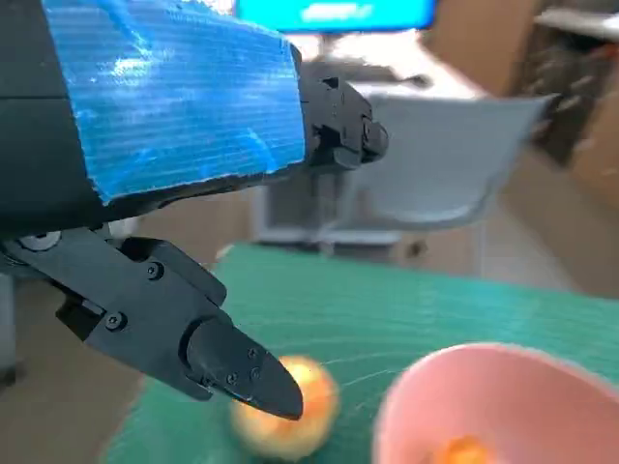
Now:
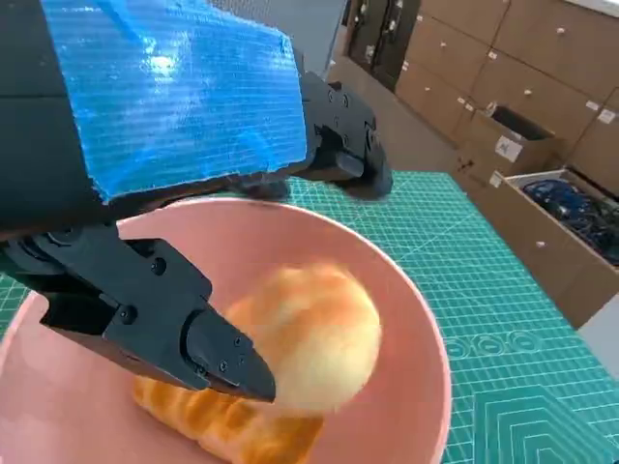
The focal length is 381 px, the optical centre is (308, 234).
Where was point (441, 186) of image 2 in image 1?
out of view
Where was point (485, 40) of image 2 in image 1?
out of view
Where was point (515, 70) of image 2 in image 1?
out of view
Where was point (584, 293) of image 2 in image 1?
out of view
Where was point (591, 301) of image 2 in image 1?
out of view
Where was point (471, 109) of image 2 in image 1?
out of view
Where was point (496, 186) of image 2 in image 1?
out of view
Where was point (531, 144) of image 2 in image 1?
out of view
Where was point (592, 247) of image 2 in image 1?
out of view
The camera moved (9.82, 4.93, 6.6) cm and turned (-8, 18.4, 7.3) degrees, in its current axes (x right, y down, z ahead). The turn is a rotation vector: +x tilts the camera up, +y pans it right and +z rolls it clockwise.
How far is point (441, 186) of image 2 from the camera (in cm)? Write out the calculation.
Match in image 1: out of view, so can't triangulate
Depth ≈ 50.6 cm
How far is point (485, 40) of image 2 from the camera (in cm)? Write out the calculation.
Match in image 1: out of view, so can't triangulate
Depth ≈ 170.1 cm
